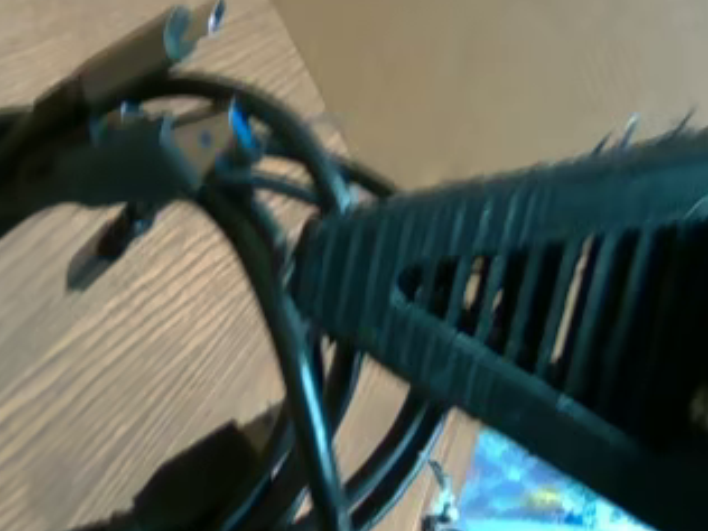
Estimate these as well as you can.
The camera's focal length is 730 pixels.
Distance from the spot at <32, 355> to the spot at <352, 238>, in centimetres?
roughly 33.7 cm

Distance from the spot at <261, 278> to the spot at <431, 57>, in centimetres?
roughly 66.4 cm

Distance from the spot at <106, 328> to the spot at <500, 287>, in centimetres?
roughly 37.5 cm

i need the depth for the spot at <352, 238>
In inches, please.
roughly 4.4 in

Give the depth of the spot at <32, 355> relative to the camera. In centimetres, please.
roughly 38.9 cm

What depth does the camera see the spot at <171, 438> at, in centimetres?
roughly 46.7 cm

